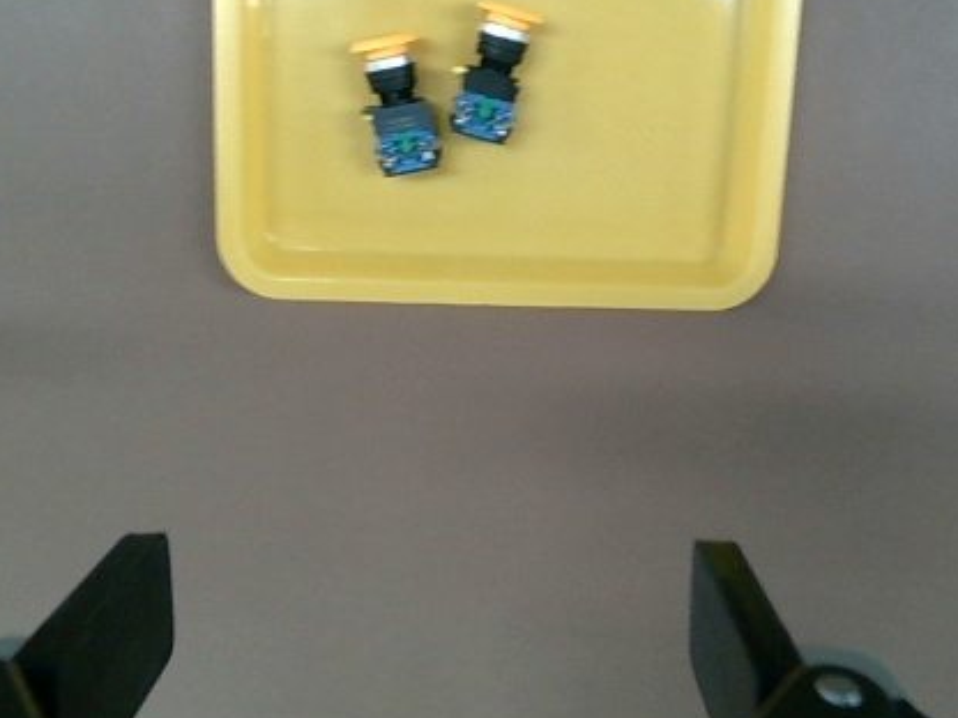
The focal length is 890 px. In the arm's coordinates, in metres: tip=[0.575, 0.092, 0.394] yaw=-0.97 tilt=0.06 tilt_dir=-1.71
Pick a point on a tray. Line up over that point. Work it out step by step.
Tray: at (678, 189)
Spot straight below the gripper: (447, 233)
Offset right in the picture ≈ 0.145 m
Offset up in the picture ≈ 0.026 m
Picture right, in the arm's axes = (cos(yaw), sin(yaw)) = (cos(-0.97), sin(-0.97)) = (0.565, -0.825)
Picture up, in the arm's axes = (-sin(yaw), cos(yaw)) = (0.825, 0.565)
Move = offset right × picture right + offset up × picture up = 0.145 × (0.565, -0.825) + 0.026 × (0.825, 0.565) = (0.103, -0.105) m
New position = tip + move = (0.575, 0.092) + (0.103, -0.105) = (0.678, -0.013) m
Length of the move = √(0.103² + (-0.105)²) = 0.147 m
Lined up already (within 0.02 m)? 0.147 ≥ 0.02, so no
